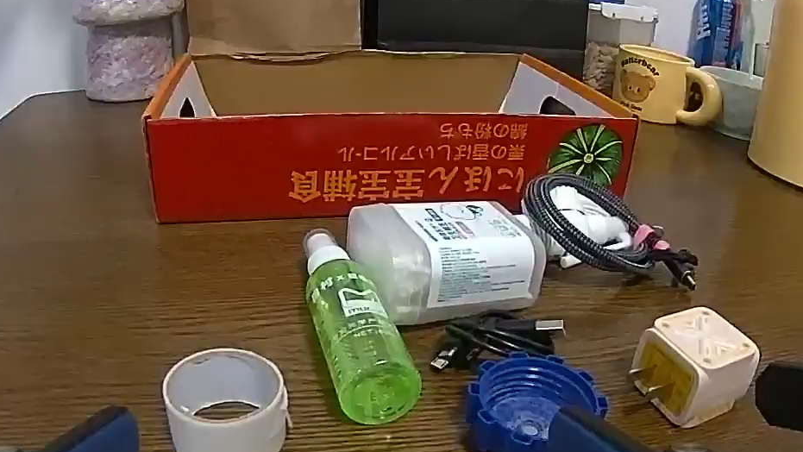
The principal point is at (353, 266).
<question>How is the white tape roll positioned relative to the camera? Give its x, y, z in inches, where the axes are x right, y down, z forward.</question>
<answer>(-2.0, 1.9, 9.6)</answer>
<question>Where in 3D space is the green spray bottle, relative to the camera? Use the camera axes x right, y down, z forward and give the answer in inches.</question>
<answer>(0.4, 1.8, 9.2)</answer>
